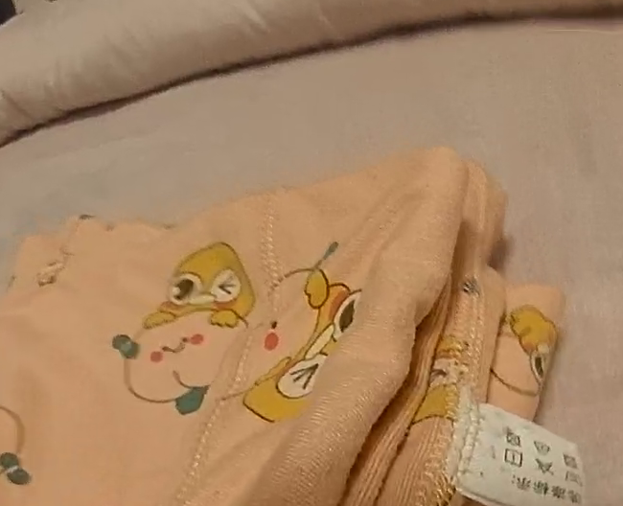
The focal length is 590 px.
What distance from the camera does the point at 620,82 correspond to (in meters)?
0.246

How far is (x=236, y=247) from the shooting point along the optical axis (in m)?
0.175

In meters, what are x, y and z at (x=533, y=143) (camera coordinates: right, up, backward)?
(0.087, 0.047, -0.221)

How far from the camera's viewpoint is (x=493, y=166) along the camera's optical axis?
21.5 centimetres

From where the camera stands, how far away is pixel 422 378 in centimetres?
10.6

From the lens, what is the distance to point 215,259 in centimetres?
17.6

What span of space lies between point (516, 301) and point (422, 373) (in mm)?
43

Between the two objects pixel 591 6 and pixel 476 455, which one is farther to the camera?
pixel 591 6

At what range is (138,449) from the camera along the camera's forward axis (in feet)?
0.456

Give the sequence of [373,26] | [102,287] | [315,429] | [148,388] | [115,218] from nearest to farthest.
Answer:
[315,429], [148,388], [102,287], [115,218], [373,26]

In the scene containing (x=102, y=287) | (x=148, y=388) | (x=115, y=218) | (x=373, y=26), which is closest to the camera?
(x=148, y=388)

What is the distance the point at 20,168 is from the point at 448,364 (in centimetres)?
36.2

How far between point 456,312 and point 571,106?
0.164 metres

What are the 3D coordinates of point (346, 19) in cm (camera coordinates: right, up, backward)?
(2.4, 14.3, -34.1)

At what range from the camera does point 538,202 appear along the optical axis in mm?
191

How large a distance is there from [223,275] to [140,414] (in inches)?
1.86

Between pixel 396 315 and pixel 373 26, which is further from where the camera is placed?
pixel 373 26

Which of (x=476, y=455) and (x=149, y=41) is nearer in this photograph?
(x=476, y=455)

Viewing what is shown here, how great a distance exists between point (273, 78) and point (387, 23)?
0.078 meters

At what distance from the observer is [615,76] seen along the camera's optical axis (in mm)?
252

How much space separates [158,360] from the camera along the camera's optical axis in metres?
0.157

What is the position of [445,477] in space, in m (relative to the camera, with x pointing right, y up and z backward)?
(0.023, -0.036, -0.090)

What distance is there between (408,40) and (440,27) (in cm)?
2.5
